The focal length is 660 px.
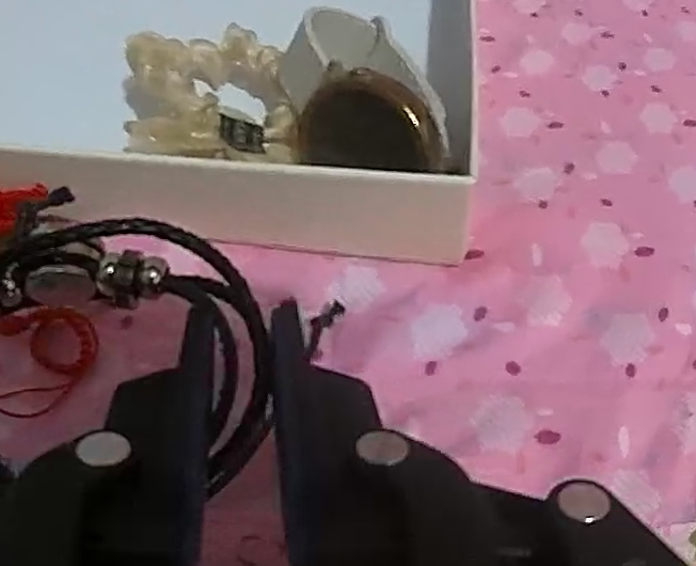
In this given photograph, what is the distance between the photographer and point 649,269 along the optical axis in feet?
0.58

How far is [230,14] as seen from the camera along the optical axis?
270mm

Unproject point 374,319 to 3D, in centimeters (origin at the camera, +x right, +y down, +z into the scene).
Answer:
(0.7, 1.0, 17.3)

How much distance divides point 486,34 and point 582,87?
0.165 feet

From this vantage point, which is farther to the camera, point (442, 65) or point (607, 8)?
point (607, 8)

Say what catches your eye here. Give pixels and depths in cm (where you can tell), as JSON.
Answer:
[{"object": "shallow white box", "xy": [130, 188], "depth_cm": 17.9}, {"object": "cream scrunchie", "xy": [194, 92], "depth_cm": 20.0}, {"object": "black braided cord bracelet", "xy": [61, 268]}]

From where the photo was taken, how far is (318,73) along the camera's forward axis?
182 millimetres

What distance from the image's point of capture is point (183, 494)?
78 mm

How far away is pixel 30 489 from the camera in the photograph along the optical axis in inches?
2.75

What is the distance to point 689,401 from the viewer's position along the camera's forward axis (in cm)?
15.0

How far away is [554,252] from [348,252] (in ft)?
0.19

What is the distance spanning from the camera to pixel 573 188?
7.75 inches

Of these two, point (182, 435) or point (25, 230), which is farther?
point (25, 230)

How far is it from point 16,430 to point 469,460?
11.0 centimetres

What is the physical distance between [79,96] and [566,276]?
0.19 m

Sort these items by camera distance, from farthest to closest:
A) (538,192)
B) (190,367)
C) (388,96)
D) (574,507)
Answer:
(538,192), (388,96), (190,367), (574,507)

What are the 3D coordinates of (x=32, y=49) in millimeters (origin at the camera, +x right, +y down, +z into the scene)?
(-144, -104, 263)

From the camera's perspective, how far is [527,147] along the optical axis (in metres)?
0.21
